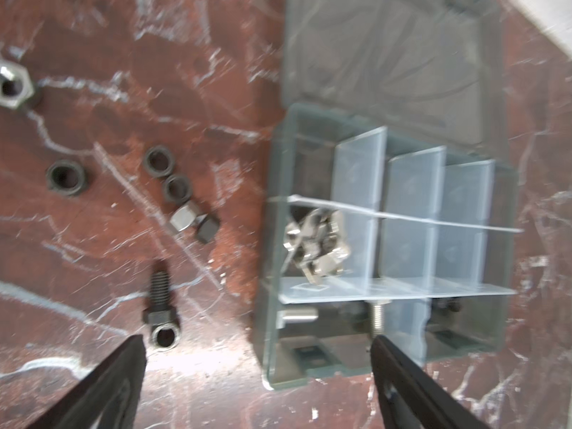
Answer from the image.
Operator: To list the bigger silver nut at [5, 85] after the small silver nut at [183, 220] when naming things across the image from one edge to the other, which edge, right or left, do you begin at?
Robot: right
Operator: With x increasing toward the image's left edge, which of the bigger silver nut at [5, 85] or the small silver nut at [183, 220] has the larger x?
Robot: the bigger silver nut
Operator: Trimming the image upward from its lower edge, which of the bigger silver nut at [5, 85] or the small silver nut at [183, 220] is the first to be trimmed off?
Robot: the small silver nut
